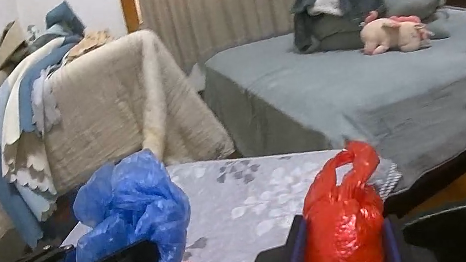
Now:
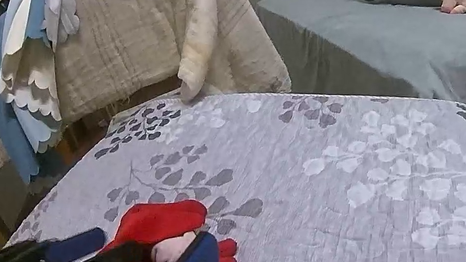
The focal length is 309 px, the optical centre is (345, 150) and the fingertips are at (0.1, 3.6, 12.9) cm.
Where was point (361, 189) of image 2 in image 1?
[265, 223]
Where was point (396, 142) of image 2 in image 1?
[292, 188]
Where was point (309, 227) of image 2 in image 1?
[234, 250]
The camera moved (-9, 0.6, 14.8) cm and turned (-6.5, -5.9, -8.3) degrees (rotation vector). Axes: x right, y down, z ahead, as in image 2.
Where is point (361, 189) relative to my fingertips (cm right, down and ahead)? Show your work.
In image 1: (265, 223)
Lens distortion: too large to triangulate
Estimated depth ≈ 27.2 cm
Right of the camera = (x - centre x) · depth / focal length = (361 - 345) · 27.2 / 309 = 1.4 cm
Down from the camera = (y - centre y) · depth / focal length = (189 - 150) · 27.2 / 309 = 3.4 cm
From the fingertips = (right, down, depth) - fingertips = (1.4, 3.4, 27.2) - (0.1, 3.6, 12.9) = (1.3, -0.2, 14.3) cm
Would the fingertips close on that exact spot? no
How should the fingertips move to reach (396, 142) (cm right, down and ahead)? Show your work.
In image 1: (292, 188)
Lens distortion: small
Without the rotation = (292, 188) rotated by (6.5, 5.9, 8.3) degrees = (322, 147)
Disparity in x = 322 - 396 = -74 px
Pixels from centre = 322 - 345 = -23 px
Depth = (focal length · move right - pixels from centre · move ahead) / disparity = (309 · (-9) - (-23) · 14.8) / (-74) = (-2781 - (-340.4)) / (-74) = -2440.6 / (-74) = 33.0 cm
Right of the camera = (x - centre x) · depth / focal length = (396 - 345) · 33.0 / 309 = 5.4 cm
Down from the camera = (y - centre y) · depth / focal length = (142 - 150) · 33.0 / 309 = -0.9 cm
From the fingertips = (right, down, depth) - fingertips = (5.4, -0.9, 33.0) - (0.1, 3.6, 12.9) = (5.3, -4.5, 20.1) cm
Would the fingertips close on that exact spot? no
